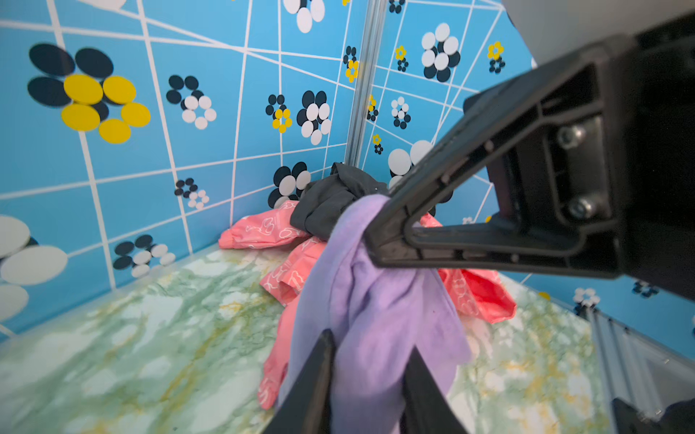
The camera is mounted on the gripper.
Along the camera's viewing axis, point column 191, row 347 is 34.9 cm out.
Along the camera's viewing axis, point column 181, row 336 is 35.8 cm out.
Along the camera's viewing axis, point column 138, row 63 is 33.3 cm out.
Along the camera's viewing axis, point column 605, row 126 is 6.7 cm out.
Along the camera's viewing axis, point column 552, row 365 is 44.1 cm out.
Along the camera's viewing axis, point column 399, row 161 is 74.7 cm out.
